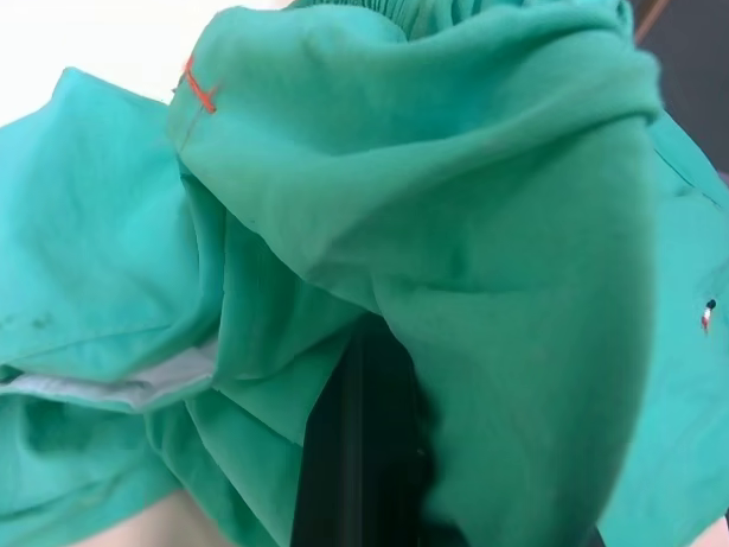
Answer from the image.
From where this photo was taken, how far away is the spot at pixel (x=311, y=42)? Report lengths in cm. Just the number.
7.5
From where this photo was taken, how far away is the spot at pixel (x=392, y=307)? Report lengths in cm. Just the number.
7.2
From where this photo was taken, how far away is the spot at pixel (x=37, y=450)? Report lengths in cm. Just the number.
12.1
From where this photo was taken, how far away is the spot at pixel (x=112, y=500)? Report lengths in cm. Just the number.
12.7
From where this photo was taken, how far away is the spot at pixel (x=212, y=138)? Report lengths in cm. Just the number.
9.1
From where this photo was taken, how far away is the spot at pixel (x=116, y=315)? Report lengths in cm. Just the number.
10.9
